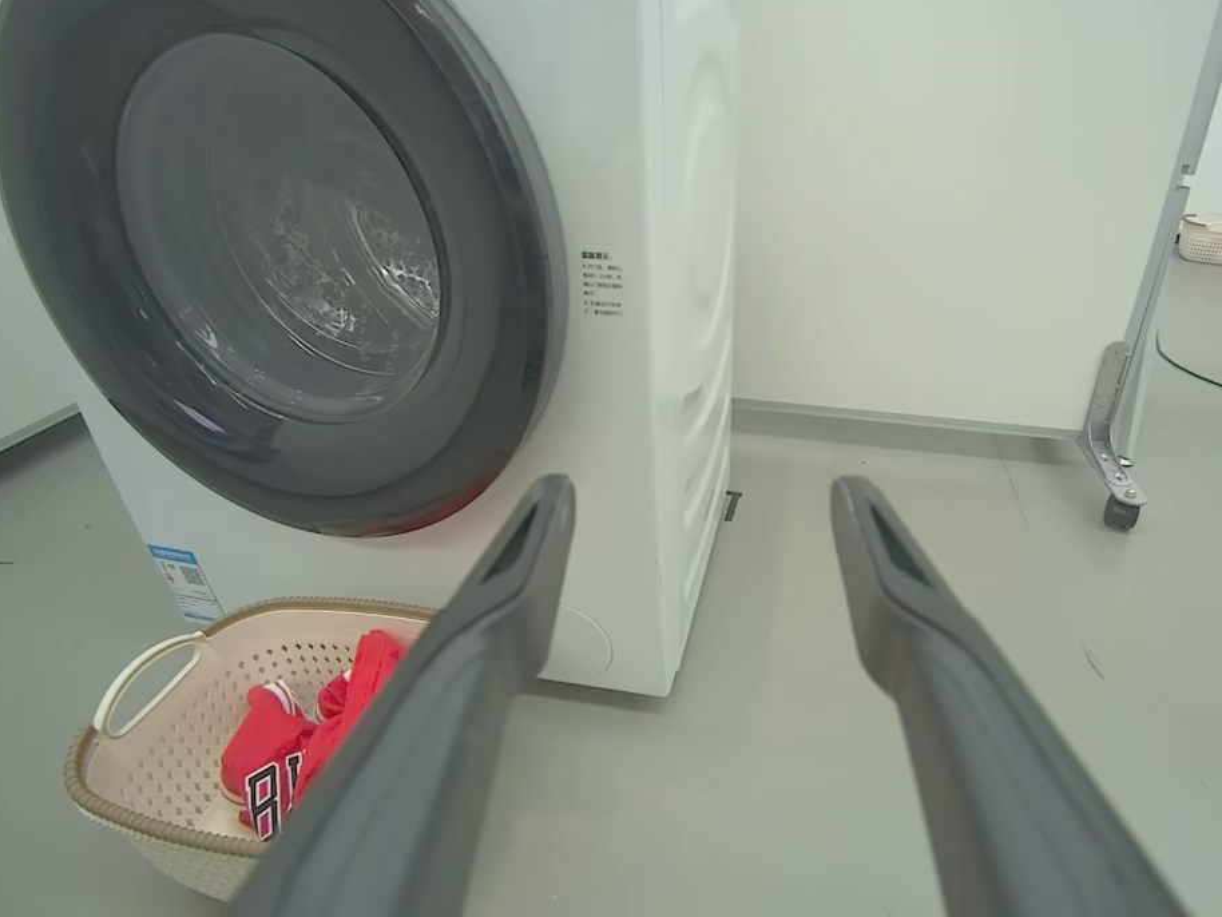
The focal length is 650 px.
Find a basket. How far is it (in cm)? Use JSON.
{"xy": [138, 765], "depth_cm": 49.5}
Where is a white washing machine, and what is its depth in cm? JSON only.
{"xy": [364, 163], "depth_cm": 47.3}
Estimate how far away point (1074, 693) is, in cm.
64.7
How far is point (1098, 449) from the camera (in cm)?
100.0
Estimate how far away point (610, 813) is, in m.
0.558
